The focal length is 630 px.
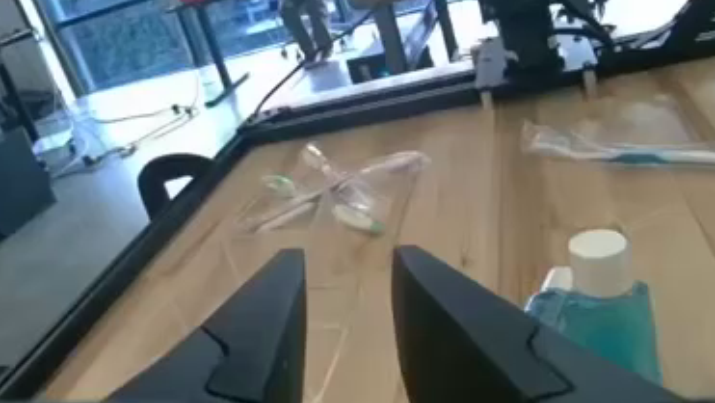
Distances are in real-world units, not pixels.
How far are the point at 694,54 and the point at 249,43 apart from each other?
14.831ft

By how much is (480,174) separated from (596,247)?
0.979ft

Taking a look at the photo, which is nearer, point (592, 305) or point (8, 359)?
point (592, 305)

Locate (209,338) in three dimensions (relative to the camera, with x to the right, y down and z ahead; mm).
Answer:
(-17, 15, 71)

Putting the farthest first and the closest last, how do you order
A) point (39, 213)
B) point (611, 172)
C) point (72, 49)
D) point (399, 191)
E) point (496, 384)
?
point (72, 49), point (39, 213), point (399, 191), point (611, 172), point (496, 384)

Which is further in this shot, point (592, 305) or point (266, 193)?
point (266, 193)

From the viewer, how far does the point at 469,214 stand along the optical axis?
1.660ft

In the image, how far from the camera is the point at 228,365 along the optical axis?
0.065 m

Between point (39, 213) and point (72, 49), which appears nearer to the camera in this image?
point (39, 213)

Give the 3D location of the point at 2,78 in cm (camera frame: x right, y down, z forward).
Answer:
(-254.9, -88.2, 420.1)

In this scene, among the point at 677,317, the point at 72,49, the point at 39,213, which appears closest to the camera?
the point at 677,317

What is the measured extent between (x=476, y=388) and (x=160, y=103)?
515.3cm

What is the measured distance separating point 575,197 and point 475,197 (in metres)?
0.078

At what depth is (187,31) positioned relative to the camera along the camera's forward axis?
16.005 feet

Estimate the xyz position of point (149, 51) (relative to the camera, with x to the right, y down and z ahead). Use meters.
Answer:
(-1.726, -1.245, 4.962)

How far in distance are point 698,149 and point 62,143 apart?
4.752 meters

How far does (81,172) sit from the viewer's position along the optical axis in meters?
4.072

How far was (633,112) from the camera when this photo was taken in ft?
1.924

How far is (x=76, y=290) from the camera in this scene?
252.9 centimetres

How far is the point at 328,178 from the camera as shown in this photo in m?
0.641

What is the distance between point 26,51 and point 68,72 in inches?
18.01

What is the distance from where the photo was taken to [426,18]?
283.4 centimetres

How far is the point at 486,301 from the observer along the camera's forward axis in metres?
0.086
